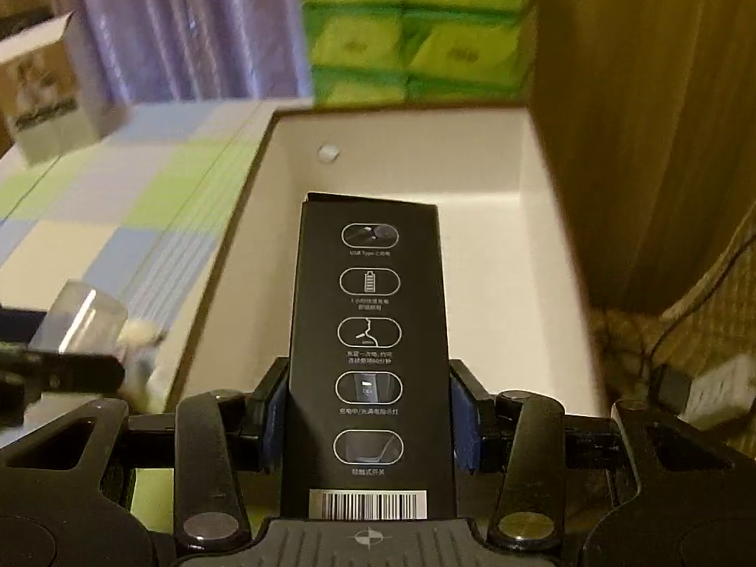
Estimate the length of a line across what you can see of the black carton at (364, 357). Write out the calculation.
Real size ≈ 3.4 cm
Edges: (290, 356), (447, 360)
Size in pixels = √((447 - 290)² + (360 - 356)²) = 157 px
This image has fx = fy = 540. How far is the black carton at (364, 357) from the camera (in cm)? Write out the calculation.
Distance from the camera = focal length · real size / size in pixels = 540 · 3.4 / 157 = 11.7 cm
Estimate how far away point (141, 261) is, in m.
0.540
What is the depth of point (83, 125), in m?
0.701
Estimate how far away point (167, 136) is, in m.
0.714
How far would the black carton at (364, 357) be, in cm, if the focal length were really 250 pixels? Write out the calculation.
Distance from the camera = focal length · real size / size in pixels = 250 · 3.4 / 157 = 5.4 cm
